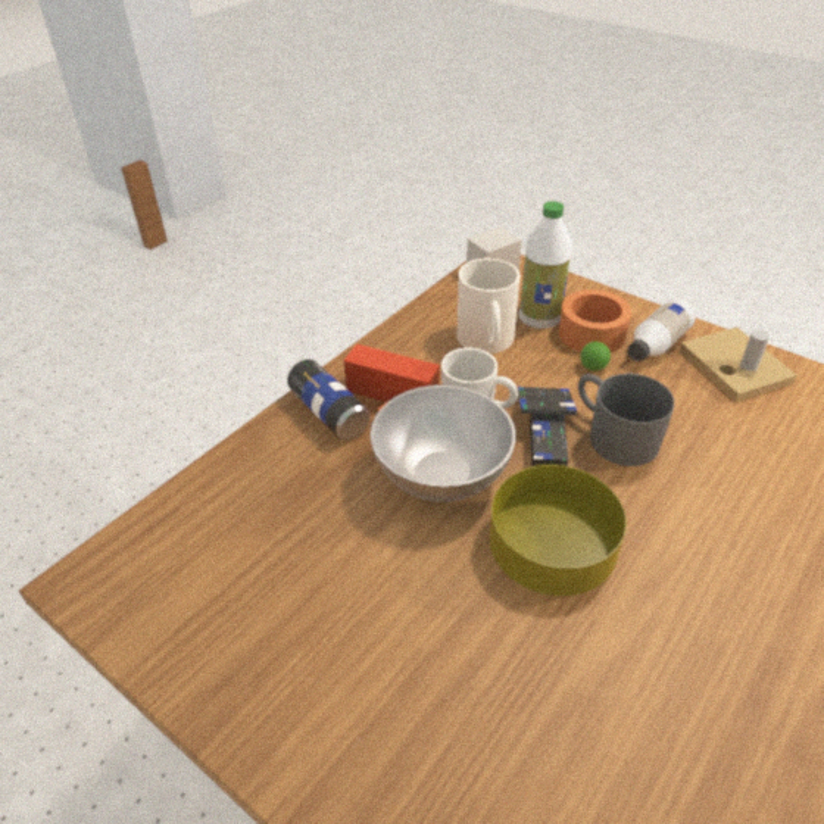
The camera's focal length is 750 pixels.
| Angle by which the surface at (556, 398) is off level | 23° |
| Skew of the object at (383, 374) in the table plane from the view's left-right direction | 23° |
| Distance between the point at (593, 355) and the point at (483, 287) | 8 inches |
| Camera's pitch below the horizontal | 42° |
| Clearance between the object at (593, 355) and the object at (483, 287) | 4 inches |
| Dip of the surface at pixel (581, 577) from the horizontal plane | 89° |
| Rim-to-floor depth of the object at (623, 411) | 3 inches |
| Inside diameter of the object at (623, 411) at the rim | 4 inches |
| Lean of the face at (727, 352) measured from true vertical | 90° |
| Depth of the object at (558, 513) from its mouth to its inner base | 2 inches |
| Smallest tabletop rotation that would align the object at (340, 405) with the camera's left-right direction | 52° |
